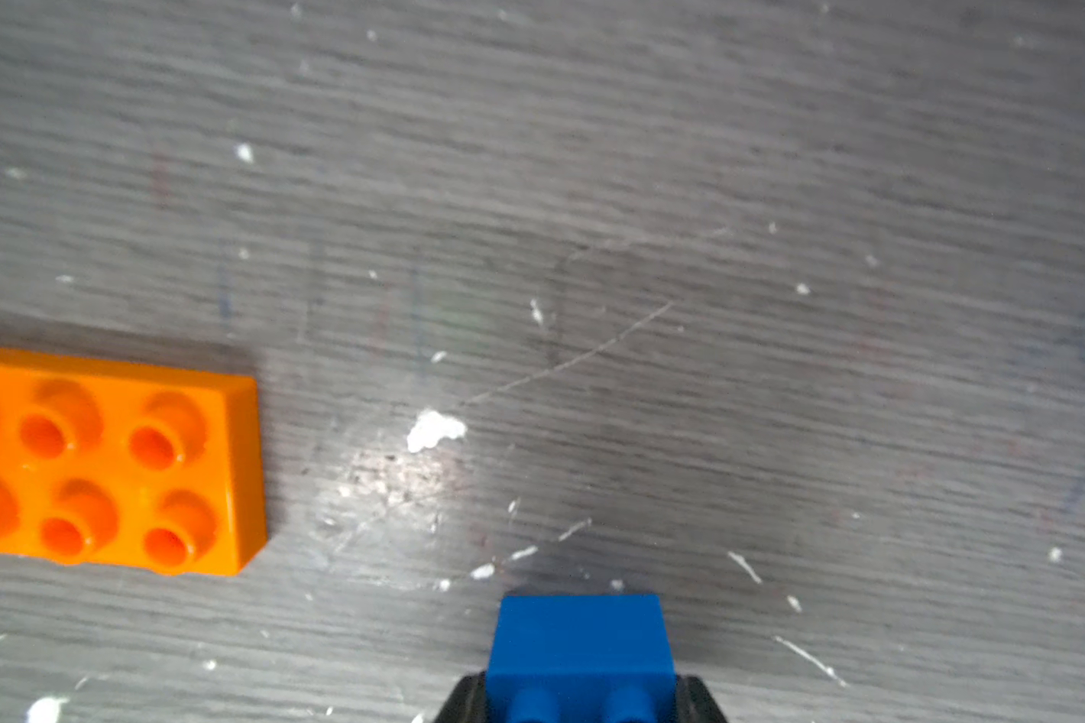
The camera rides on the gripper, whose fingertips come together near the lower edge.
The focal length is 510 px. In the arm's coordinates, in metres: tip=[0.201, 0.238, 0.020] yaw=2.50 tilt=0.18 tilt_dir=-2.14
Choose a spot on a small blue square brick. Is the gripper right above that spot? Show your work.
Small blue square brick: pixel (579, 679)
Where the gripper would land: (601, 699)
Offset right in the image ≈ -0.003 m
Offset up in the image ≈ 0.011 m
Image right, in the arm's axes = (cos(yaw), sin(yaw)) = (cos(2.50), sin(2.50)) = (-0.801, 0.598)
Image up, in the arm's axes = (-sin(yaw), cos(yaw)) = (-0.598, -0.801)
Move = offset right × image right + offset up × image up = -0.003 × (-0.801, 0.598) + 0.011 × (-0.598, -0.801) = (-0.004, -0.011) m
Target = tip + move = (0.201, 0.238) + (-0.004, -0.011) = (0.197, 0.227) m
Length of the move = √((-0.004)² + (-0.011)²) = 0.012 m
Lined up (within 0.02 m)? 0.012 < 0.02, so yes
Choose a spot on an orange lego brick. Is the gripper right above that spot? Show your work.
Orange lego brick: pixel (64, 458)
Where the gripper would land: (601, 699)
Offset right in the image ≈ -0.083 m
Offset up in the image ≈ 0.046 m
Image right, in the arm's axes = (cos(yaw), sin(yaw)) = (cos(2.50), sin(2.50)) = (-0.801, 0.598)
Image up, in the arm's axes = (-sin(yaw), cos(yaw)) = (-0.598, -0.801)
Move = offset right × image right + offset up × image up = -0.083 × (-0.801, 0.598) + 0.046 × (-0.598, -0.801) = (0.039, -0.086) m
Target = tip + move = (0.201, 0.238) + (0.039, -0.086) = (0.240, 0.152) m
Length of the move = √(0.039² + (-0.086)²) = 0.094 m
Lined up (within 0.02 m)? 0.094 ≥ 0.02, so no
